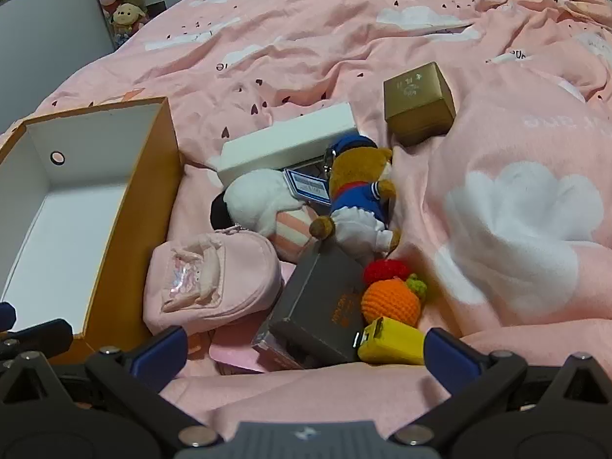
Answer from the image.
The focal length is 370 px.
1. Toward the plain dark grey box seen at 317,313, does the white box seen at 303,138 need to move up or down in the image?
Down.
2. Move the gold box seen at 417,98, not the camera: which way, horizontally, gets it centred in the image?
Left.
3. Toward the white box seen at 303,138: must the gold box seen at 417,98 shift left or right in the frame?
Left.
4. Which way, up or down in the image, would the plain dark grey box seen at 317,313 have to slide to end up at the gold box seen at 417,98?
Up.
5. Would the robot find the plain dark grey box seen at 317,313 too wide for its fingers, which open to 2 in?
Yes.
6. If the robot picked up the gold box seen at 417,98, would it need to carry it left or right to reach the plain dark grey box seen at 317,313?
Left.
